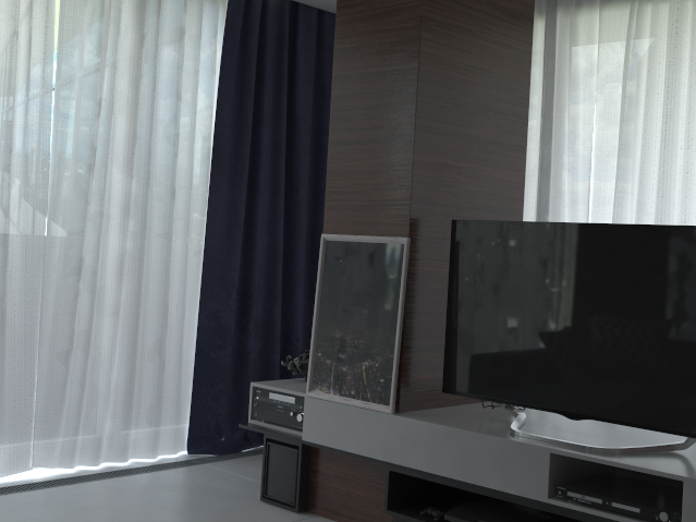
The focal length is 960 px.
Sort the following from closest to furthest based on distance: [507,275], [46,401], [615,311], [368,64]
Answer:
1. [615,311]
2. [507,275]
3. [368,64]
4. [46,401]

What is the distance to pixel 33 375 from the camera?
180 inches

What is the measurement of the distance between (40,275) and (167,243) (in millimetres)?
687

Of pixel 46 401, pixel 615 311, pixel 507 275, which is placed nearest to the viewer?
pixel 615 311

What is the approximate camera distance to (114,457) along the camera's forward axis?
490 centimetres

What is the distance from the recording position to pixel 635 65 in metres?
4.77

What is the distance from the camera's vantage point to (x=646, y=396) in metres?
3.27

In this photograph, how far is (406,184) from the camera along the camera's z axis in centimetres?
387

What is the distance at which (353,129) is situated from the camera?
409 cm

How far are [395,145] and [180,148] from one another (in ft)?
5.34

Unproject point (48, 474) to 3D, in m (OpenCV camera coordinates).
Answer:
(-1.41, 1.01, 4.66)

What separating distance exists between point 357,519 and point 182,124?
2.30 metres

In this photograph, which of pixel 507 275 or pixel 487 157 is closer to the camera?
pixel 507 275

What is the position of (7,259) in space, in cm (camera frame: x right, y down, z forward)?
(-153, -1, 440)

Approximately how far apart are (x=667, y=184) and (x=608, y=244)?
1.45 metres

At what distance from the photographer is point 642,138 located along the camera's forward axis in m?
4.76

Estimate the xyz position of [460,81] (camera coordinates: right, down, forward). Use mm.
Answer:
(475, -761, 4034)

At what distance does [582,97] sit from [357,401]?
217cm

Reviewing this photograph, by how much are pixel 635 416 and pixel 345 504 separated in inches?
52.8

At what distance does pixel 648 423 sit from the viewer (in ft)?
10.7

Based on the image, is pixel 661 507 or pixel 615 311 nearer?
pixel 661 507

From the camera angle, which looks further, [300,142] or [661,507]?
[300,142]

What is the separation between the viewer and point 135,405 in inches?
197
